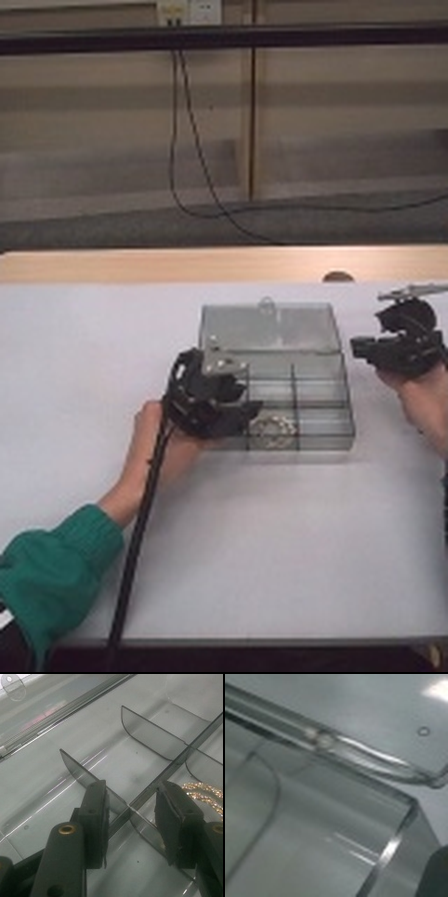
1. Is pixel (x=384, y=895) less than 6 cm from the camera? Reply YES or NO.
NO
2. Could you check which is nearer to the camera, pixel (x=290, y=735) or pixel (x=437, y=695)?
pixel (x=290, y=735)
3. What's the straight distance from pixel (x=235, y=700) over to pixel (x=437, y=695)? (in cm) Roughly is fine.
7
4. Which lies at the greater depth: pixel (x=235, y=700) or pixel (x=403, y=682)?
pixel (x=403, y=682)
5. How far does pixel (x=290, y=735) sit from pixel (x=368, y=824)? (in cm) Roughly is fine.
4
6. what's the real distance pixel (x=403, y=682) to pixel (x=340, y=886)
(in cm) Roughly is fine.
7
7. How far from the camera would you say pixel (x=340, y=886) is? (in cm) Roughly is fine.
15
